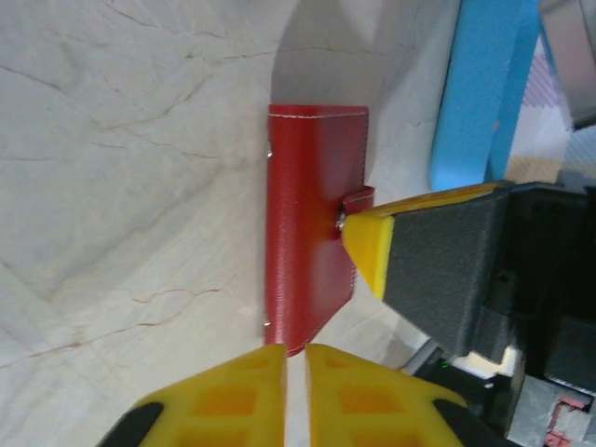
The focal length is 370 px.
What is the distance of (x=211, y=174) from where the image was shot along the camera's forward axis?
0.13 m

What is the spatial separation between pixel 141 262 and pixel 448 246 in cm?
10.0

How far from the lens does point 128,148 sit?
0.10m

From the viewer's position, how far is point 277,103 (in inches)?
5.63

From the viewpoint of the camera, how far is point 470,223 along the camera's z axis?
117 mm

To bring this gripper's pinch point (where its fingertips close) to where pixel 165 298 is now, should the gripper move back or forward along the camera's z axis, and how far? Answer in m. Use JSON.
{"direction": "forward", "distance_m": 0.030}

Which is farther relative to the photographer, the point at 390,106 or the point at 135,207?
the point at 390,106

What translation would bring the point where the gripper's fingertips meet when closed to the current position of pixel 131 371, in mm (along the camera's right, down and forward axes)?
(-53, 12, 25)

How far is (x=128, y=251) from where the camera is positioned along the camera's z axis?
10.8cm

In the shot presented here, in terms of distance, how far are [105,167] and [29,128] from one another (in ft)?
0.06

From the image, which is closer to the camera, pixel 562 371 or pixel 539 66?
pixel 562 371

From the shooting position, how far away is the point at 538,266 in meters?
0.11

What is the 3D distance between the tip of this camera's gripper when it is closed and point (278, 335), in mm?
75

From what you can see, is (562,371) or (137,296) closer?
(562,371)

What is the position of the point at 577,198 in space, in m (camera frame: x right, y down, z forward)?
(0.083, -0.008, 0.105)

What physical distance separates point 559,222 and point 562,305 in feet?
0.09

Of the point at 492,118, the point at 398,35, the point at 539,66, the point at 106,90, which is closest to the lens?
the point at 106,90

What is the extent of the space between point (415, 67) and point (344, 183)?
0.398 feet

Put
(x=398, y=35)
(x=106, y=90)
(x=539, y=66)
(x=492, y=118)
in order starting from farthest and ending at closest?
(x=539, y=66) > (x=492, y=118) > (x=398, y=35) > (x=106, y=90)

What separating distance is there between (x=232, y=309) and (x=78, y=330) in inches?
2.38

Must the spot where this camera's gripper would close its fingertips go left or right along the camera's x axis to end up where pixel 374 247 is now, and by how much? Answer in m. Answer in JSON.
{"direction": "right", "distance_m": 0.031}

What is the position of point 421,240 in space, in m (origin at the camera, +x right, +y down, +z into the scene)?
(0.045, 0.006, 0.129)

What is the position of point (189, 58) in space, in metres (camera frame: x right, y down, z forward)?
(-0.031, -0.050, 0.109)

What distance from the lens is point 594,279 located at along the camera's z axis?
4.06 inches

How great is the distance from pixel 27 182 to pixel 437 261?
122mm

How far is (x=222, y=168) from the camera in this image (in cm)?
12.9

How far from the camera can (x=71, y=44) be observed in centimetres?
8.4
